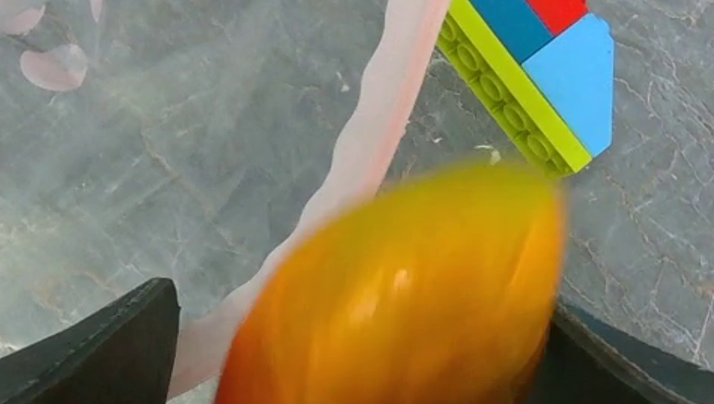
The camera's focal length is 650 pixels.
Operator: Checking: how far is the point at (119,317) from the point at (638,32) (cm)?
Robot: 27.2 cm.
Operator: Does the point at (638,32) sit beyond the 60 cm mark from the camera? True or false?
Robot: False.
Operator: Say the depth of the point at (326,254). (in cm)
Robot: 11.6 cm.
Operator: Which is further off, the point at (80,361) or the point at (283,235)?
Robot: The point at (283,235).
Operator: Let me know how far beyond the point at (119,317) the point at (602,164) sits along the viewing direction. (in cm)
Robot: 17.9 cm.
